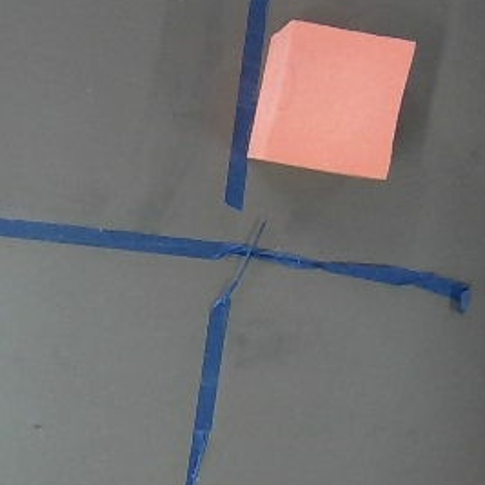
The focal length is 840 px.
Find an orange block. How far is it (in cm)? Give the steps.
Location: (335, 80)
Edge pixels: (318, 170), (344, 29)
Size in pixels = sqrt((344 - 318)^2 + (170 - 29)^2) = 143 px
True size ≈ 6.3 cm
Distance = focal length * true size / size in pixels = 840 * 6.3 / 143 = 37.0 cm
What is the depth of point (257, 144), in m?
0.413
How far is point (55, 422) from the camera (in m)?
0.471
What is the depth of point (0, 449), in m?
0.474
